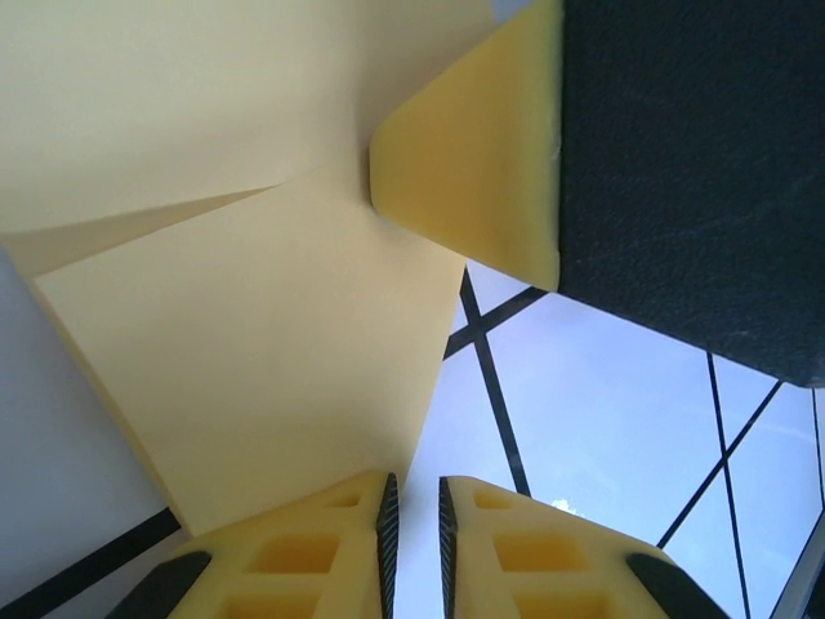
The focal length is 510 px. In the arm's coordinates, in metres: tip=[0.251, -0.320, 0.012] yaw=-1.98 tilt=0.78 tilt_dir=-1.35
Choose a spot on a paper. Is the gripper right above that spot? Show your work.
Paper: at (258, 335)
Spot straight below the gripper: (398, 488)
Offset right in the image ≈ -0.029 m
Offset up in the image ≈ 0.031 m
Image right, in the arm's axes = (cos(yaw), sin(yaw)) = (cos(-1.98), sin(-1.98)) = (-0.398, -0.917)
Image up, in the arm's axes = (-sin(yaw), cos(yaw)) = (0.917, -0.398)
Move = offset right * image right + offset up * image up = -0.029 * (-0.398, -0.917) + 0.031 * (0.917, -0.398) = (0.040, 0.014) m
Target = tip + move = (0.251, -0.320) + (0.040, 0.014) = (0.291, -0.306) m
Distance to move = sqrt(0.040^2 + 0.014^2) = 0.042 m
Lined up (within 0.02 m)? 0.042 >= 0.02, so no
